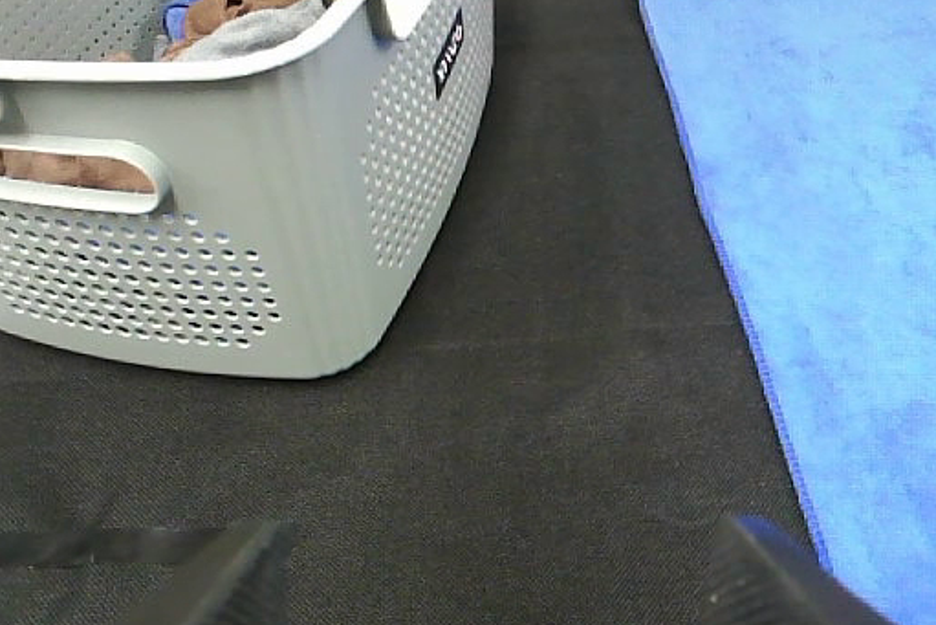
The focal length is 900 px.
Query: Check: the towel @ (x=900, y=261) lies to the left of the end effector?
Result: no
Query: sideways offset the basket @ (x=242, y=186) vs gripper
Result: left by 9.6 cm
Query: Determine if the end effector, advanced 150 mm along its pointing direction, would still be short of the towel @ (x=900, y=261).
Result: yes
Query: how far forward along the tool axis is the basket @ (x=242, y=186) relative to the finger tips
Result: 25.9 cm
